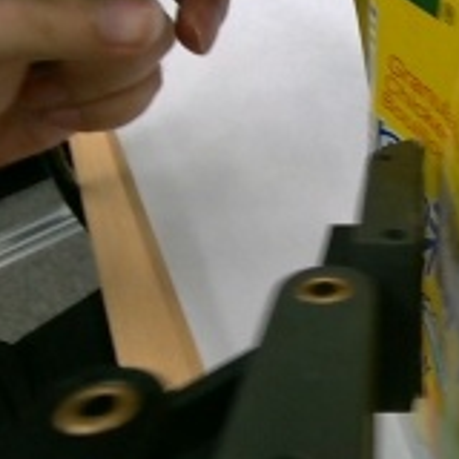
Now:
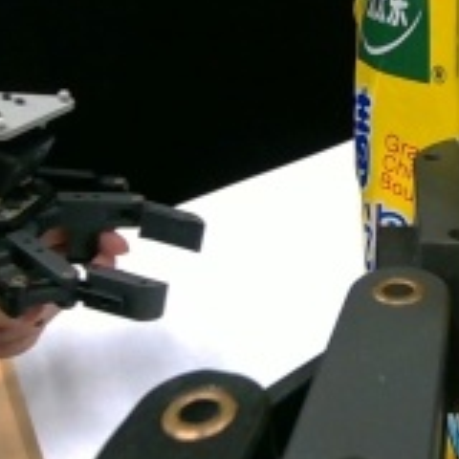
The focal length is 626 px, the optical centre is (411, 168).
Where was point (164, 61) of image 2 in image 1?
out of view
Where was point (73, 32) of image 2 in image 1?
out of view
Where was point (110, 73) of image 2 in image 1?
out of view
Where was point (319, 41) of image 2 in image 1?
out of view
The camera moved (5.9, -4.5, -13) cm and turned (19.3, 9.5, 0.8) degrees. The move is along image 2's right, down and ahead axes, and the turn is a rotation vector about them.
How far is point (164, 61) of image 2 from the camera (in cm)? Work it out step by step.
In image 1: out of view, so can't triangulate
Depth by eye: about 116.9 cm
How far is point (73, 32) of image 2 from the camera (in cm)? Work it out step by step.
In image 1: out of view, so can't triangulate
Depth by eye: about 106.5 cm
